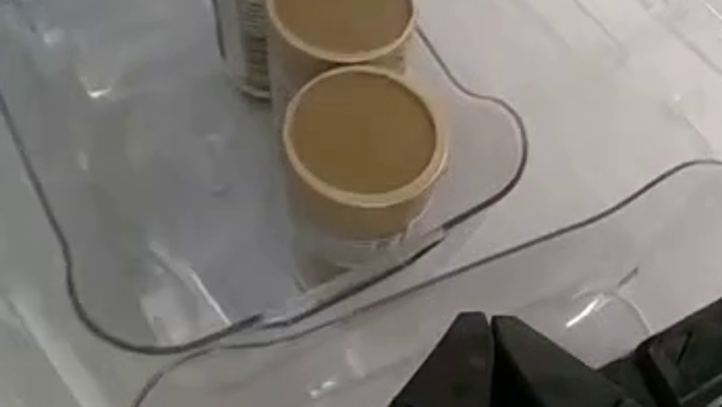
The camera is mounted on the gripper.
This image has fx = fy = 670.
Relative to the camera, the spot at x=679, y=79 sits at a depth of 41.3 cm.
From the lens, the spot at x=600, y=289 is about 34.5 cm away.
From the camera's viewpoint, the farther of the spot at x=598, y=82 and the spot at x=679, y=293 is the spot at x=598, y=82.
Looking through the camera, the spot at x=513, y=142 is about 38.3 cm away.
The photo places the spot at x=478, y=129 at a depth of 38.5 cm.
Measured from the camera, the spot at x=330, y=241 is 25.6 cm away.
